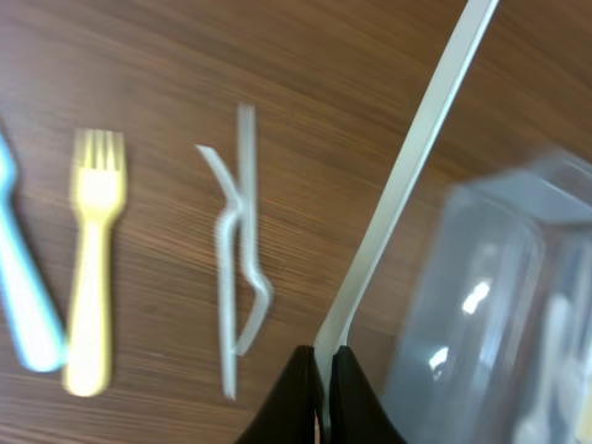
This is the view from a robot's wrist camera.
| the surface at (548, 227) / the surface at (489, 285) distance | 86 millimeters. |
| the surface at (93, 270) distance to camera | 251 millimeters. |
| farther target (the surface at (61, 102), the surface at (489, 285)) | The surface at (489, 285). |
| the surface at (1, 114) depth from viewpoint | 247 millimeters. |
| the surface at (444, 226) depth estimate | 326 millimeters. |
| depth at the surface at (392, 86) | 316 millimeters. |
